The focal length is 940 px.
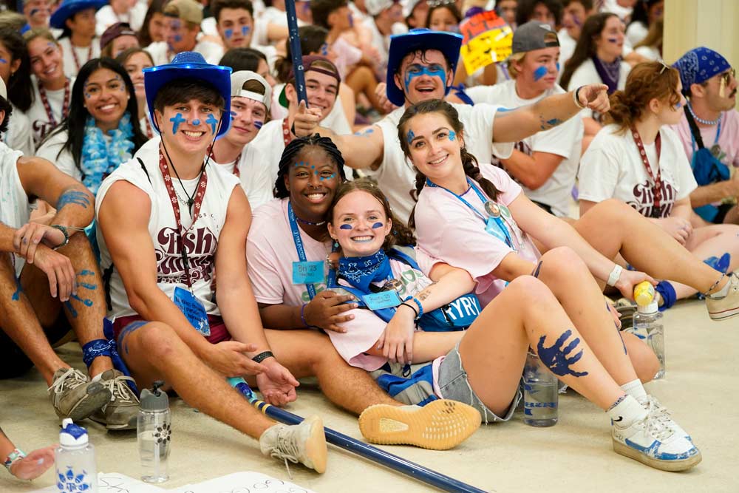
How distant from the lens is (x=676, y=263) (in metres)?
3.71

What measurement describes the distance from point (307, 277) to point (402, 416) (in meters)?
0.73

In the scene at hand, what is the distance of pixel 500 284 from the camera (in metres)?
3.43

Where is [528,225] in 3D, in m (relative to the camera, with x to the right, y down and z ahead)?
(0.60, -0.08, 3.55)

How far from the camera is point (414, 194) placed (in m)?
4.09

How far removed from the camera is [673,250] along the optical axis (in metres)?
3.73

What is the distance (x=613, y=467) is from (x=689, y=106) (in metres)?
2.89

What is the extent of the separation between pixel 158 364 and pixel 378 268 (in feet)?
2.70

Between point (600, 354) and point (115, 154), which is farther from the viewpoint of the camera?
point (115, 154)

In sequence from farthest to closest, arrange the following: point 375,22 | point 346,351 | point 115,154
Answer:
point 375,22, point 115,154, point 346,351

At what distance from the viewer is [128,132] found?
4309 mm

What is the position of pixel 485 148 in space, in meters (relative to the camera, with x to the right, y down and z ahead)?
(0.53, -0.45, 4.28)

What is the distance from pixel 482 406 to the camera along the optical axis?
2.97 metres

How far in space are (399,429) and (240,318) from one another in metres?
0.74

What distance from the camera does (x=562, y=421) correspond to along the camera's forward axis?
3.13 m

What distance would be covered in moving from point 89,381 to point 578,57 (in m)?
4.71

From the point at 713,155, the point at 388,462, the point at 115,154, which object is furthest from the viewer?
the point at 713,155

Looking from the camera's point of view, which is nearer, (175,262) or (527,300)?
(527,300)

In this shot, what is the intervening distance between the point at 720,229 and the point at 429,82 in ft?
5.48

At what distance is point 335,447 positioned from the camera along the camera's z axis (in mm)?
2941

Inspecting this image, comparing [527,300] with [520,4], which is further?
[520,4]

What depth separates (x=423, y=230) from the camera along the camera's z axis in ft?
11.2

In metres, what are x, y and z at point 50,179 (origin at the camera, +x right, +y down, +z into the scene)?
(-1.17, -0.24, 3.43)
